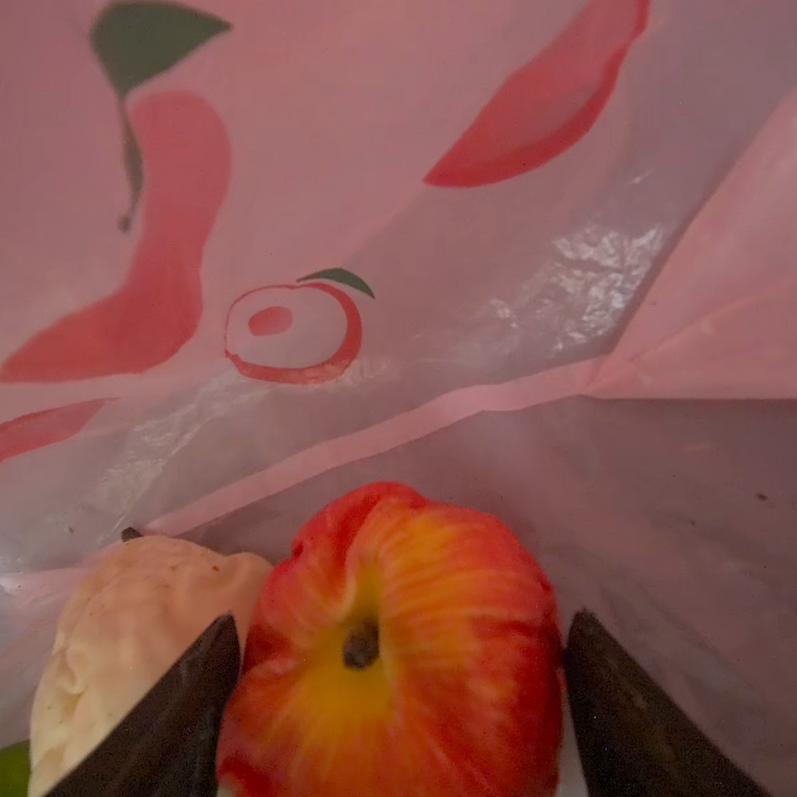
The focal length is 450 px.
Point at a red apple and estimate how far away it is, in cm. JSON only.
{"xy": [398, 693], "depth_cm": 7.8}
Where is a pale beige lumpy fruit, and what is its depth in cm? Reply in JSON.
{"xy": [159, 588], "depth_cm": 12.1}
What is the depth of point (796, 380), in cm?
11.5
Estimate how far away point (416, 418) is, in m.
0.154
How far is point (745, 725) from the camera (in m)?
0.100
